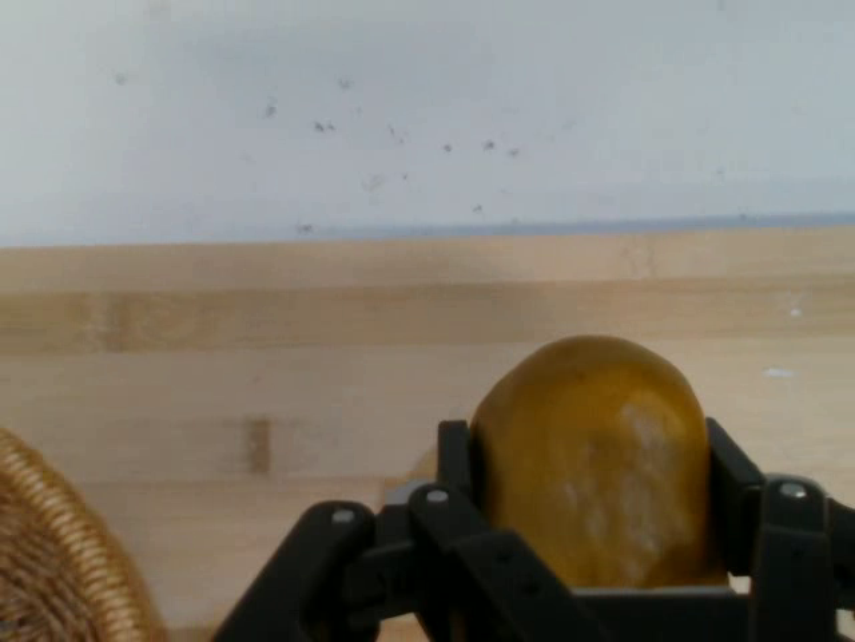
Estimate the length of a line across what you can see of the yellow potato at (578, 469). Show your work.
True size ≈ 4.6 cm
Endpoints: (482, 483), (709, 452)
Size in pixels = √((709 − 482)² + (483 − 452)²) = 229 px
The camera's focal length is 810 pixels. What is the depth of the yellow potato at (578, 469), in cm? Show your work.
Distance from the camera = focal length × true size ÷ size in pixels = 810 × 4.6 ÷ 229 = 16.3 cm
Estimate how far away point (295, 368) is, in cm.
30.2
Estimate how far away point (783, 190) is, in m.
0.35
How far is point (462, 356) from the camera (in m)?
0.30
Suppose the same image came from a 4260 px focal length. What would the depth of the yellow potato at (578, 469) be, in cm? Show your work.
Distance from the camera = focal length × true size ÷ size in pixels = 4260 × 4.6 ÷ 229 = 85.6 cm
